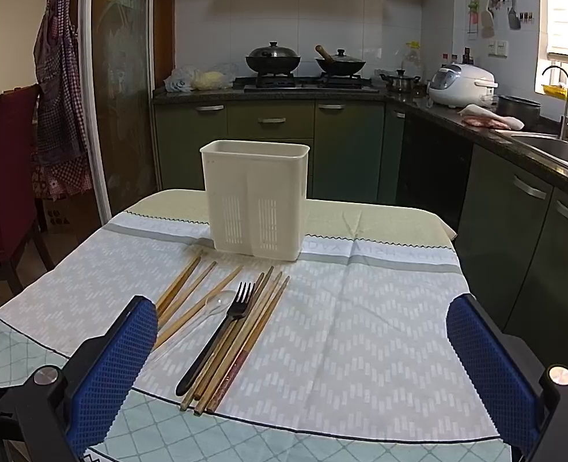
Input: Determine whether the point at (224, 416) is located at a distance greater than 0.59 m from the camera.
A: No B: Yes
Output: A
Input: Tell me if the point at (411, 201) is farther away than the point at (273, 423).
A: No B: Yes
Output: B
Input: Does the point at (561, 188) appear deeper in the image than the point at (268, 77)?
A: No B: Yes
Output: A
